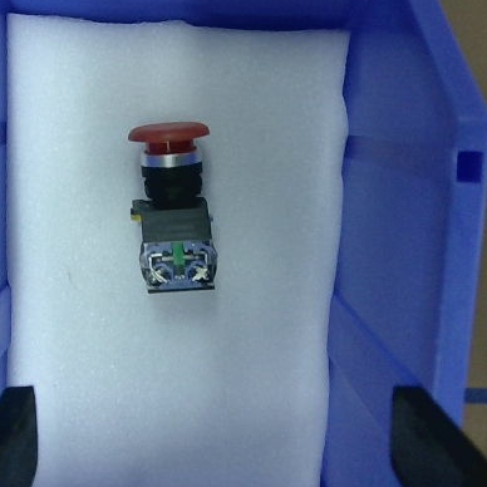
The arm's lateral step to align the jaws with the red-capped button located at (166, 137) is 1.7 centimetres to the left.
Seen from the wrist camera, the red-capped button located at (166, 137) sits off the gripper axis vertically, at 6.9 centimetres up.
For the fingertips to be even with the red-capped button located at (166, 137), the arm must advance 11.0 centimetres.
